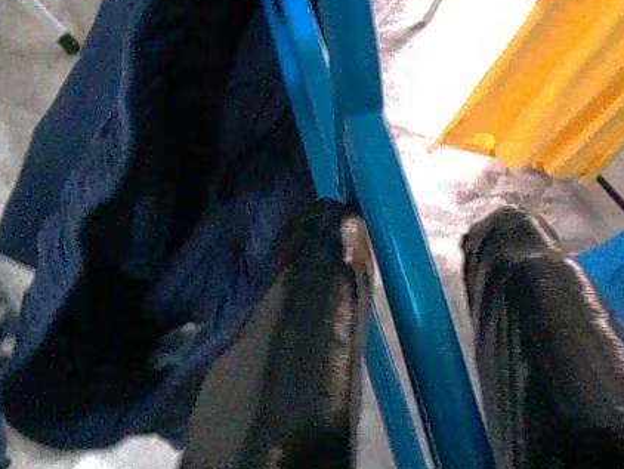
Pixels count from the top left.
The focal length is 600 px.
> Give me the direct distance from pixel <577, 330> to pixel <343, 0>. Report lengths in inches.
2.2
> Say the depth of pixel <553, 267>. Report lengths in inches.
2.9
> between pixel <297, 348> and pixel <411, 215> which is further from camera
pixel <411, 215>
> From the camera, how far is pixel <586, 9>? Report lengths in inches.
31.4
